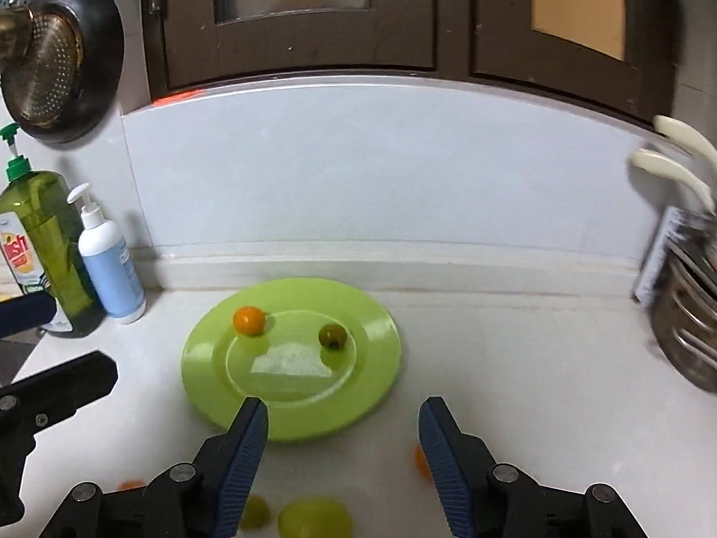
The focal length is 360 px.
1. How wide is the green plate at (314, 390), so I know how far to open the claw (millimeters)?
around 218mm
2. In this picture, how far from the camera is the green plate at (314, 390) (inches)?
around 12.7in
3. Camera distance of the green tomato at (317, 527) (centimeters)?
around 18.8cm
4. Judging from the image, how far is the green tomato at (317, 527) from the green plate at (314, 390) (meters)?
around 0.147m
